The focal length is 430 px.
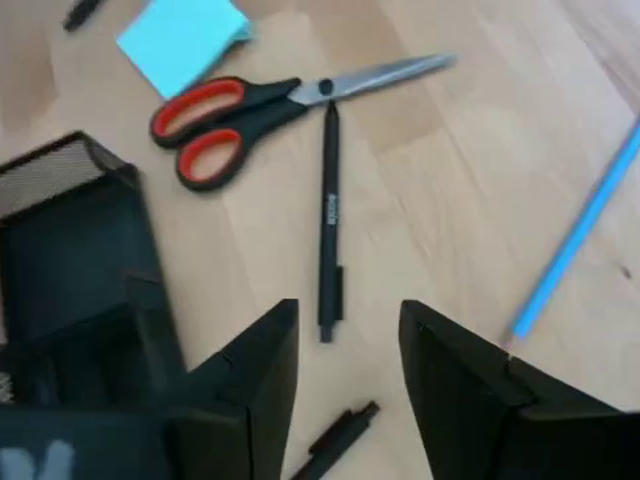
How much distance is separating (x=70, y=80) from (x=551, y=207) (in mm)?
332

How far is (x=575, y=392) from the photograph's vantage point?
0.062 metres

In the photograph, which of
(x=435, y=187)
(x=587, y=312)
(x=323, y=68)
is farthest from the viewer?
(x=323, y=68)

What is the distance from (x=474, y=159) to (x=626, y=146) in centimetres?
7.6

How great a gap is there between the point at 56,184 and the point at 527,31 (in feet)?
1.009

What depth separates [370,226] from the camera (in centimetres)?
24.4

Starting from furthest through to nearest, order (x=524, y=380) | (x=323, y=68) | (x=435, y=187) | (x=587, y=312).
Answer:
(x=323, y=68)
(x=435, y=187)
(x=587, y=312)
(x=524, y=380)

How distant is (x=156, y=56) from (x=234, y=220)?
136 millimetres

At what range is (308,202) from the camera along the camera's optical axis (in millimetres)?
255

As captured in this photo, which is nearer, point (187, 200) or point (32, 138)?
point (187, 200)

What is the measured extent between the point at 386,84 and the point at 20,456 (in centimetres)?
26.5

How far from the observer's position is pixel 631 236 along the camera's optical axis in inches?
8.60

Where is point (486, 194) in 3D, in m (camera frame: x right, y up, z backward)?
(0.090, 0.025, -0.237)

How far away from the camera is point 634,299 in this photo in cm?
21.0

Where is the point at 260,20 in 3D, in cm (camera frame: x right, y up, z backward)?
(-4.1, 15.0, -29.5)

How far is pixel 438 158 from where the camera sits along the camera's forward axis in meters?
0.247

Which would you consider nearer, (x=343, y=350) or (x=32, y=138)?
(x=343, y=350)

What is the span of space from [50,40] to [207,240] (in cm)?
21.9

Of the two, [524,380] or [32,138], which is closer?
[524,380]

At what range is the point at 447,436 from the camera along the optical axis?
0.075m

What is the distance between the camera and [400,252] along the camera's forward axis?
0.237m

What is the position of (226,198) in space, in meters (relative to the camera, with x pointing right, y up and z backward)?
(-0.058, 0.026, -0.265)

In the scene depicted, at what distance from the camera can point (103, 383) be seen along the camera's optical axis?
0.242 meters
